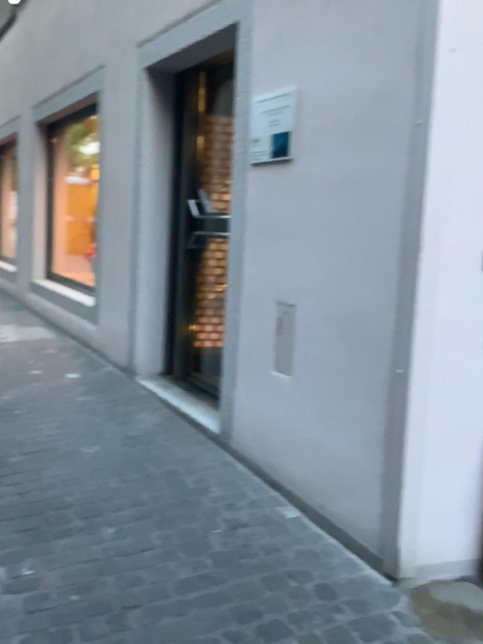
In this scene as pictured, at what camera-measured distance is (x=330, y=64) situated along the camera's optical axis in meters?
2.67

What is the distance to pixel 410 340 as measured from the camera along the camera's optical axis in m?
2.27

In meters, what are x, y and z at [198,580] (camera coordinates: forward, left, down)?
(2.36, 0.14, 0.86)

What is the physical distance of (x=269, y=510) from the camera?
2862 mm

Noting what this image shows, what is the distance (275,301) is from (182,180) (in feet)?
5.76

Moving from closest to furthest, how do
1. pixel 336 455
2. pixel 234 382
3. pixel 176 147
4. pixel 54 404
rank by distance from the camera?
1. pixel 336 455
2. pixel 234 382
3. pixel 54 404
4. pixel 176 147

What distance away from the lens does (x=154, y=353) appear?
4.79m

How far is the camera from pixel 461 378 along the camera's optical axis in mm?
2317

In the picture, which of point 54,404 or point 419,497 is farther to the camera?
point 54,404

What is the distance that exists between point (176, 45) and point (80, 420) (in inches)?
89.7

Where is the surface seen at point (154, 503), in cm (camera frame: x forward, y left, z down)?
(288, 36, 74)

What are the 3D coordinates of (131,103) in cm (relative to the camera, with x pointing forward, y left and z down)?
(474, 77, -152)

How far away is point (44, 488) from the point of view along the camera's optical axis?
3.00 m

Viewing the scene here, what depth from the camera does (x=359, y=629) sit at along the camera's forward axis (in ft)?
7.00

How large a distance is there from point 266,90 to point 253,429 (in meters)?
1.59

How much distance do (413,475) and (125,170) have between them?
10.9 ft

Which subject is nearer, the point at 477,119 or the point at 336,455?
the point at 477,119

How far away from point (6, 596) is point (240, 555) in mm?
786

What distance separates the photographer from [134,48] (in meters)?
4.68

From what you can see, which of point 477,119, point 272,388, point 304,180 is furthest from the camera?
point 272,388

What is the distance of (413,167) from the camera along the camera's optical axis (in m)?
2.26

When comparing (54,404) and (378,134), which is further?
(54,404)

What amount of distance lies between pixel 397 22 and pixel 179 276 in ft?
8.86
